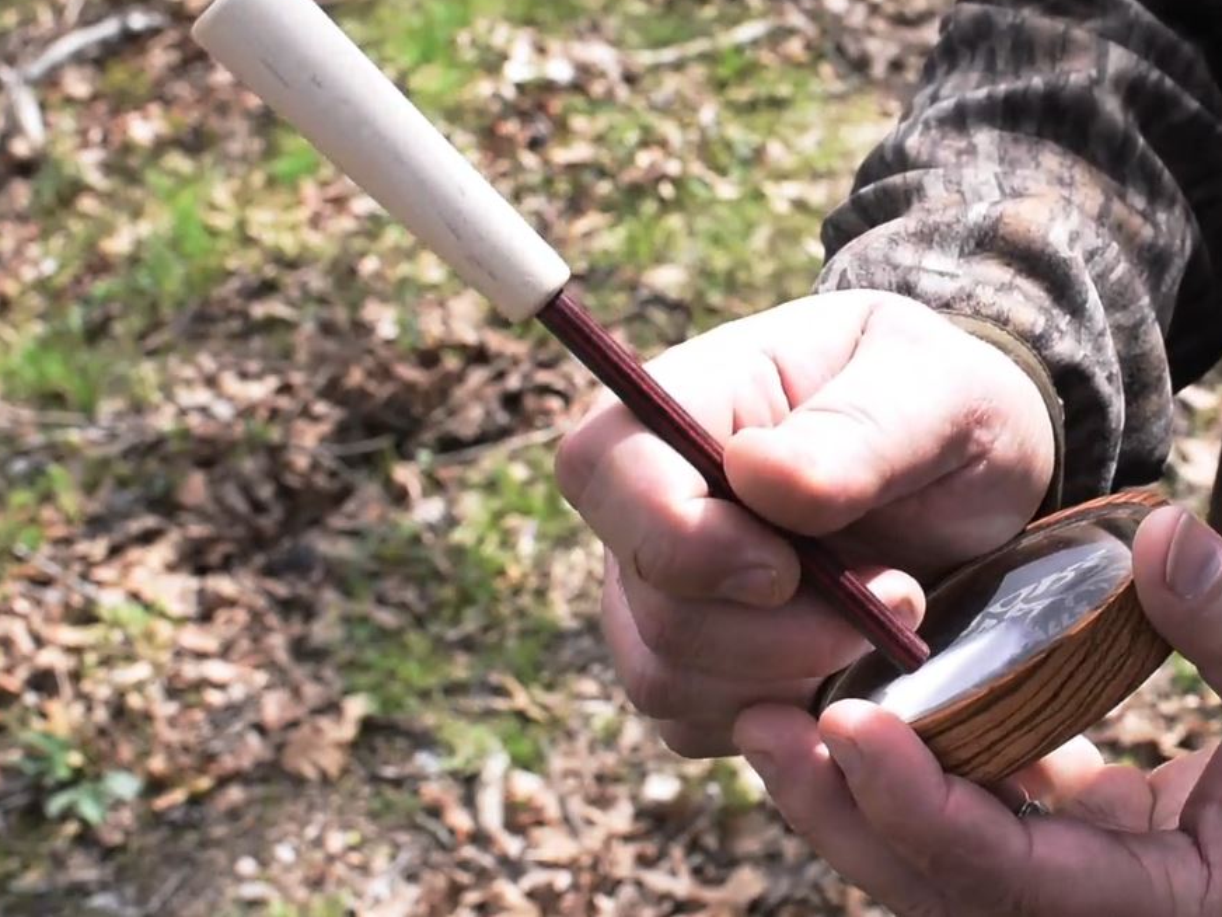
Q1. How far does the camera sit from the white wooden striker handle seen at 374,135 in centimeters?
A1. 46.5 cm

